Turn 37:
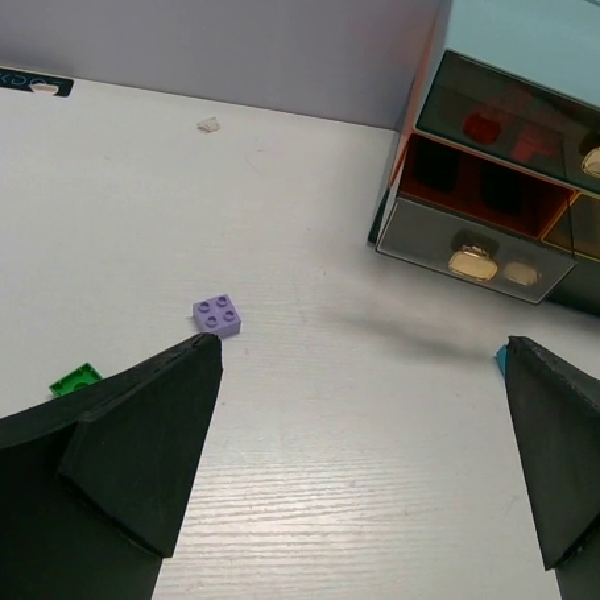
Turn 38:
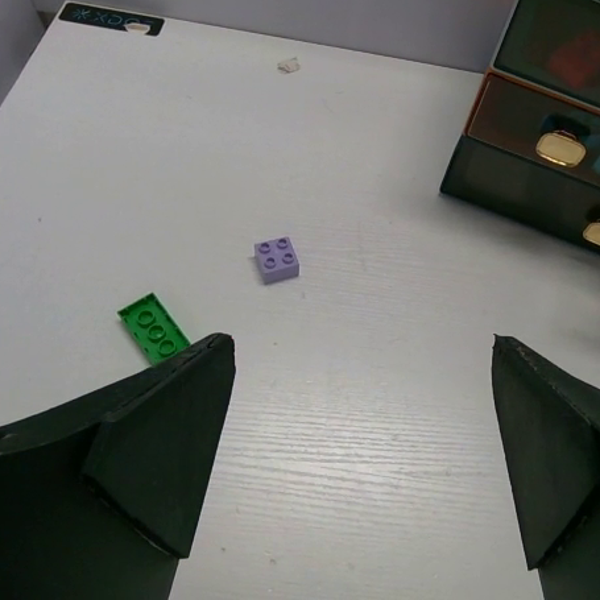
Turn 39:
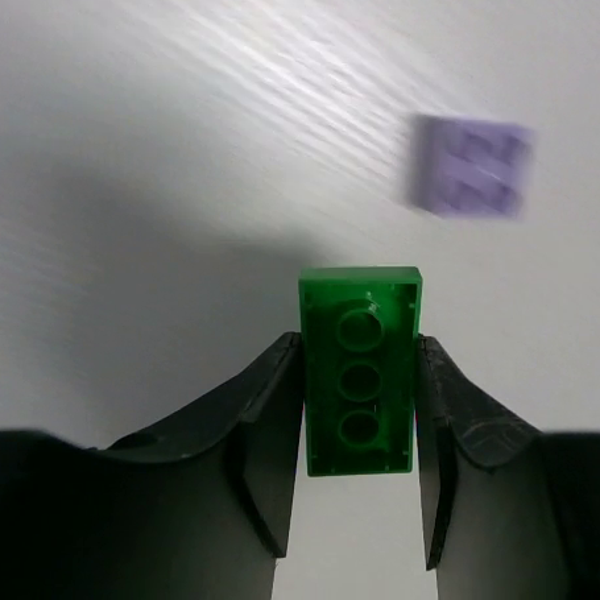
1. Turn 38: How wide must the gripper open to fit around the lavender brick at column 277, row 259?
Around 3.5 centimetres.
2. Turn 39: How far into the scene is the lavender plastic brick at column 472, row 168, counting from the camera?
Around 18.1 centimetres.
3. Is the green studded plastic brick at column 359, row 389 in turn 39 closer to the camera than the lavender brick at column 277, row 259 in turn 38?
Yes.
